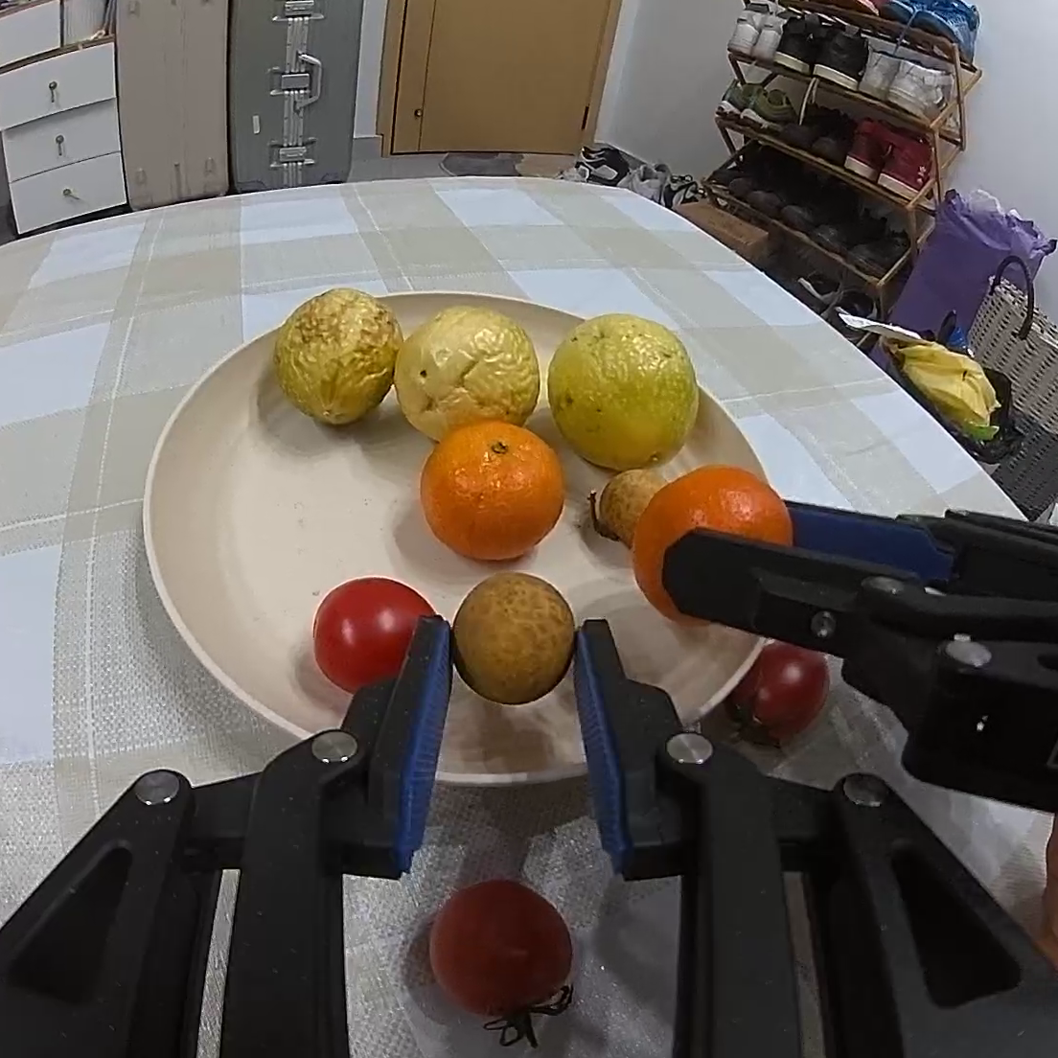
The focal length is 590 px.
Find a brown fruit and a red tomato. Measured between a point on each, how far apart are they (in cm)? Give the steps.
Brown fruit: pixel (514, 627), depth ≈ 11.8 cm
Red tomato: pixel (364, 623), depth ≈ 15.6 cm
Offset in the image plane ≈ 4.2 cm
Depth offset = 15.6 - 11.8 = 3.8 cm
Distance = sqrt(offset in the image plane^2 + depth offset^2) = sqrt(4.2^2 + 3.8^2) = 5.7 cm
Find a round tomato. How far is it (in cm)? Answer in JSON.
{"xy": [785, 687], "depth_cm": 17.0}
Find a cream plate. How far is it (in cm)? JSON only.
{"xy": [268, 506], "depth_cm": 21.9}
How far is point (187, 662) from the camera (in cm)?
17.1
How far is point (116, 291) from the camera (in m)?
0.330
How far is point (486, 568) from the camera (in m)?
0.216
